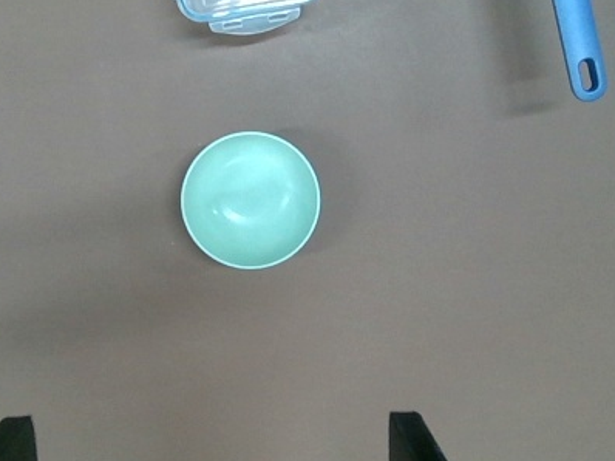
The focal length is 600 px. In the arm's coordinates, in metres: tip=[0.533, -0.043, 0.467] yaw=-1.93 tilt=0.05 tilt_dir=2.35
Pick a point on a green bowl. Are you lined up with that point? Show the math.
Green bowl: pixel (251, 195)
Going straight down, the gripper lands at: (247, 193)
Error right in the image ≈ 0.003 m
Error up in the image ≈ -0.003 m
Image right, in the arm's axes = (cos(yaw), sin(yaw)) = (cos(-1.93), sin(-1.93)) = (-0.352, -0.936)
Image up, in the arm's axes = (-sin(yaw), cos(yaw)) = (0.936, -0.352)
Move = error right × image right + error up × image up = 0.003 × (-0.352, -0.936) + (-0.003) × (0.936, -0.352) = (-0.004, -0.002) m
Target = tip + move = (0.533, -0.043) + (-0.004, -0.002) = (0.529, -0.045) m
Distance to move = √((-0.004)² + (-0.002)²) = 0.004 m
Lined up (within 0.02 m)? 0.004 < 0.02, so yes
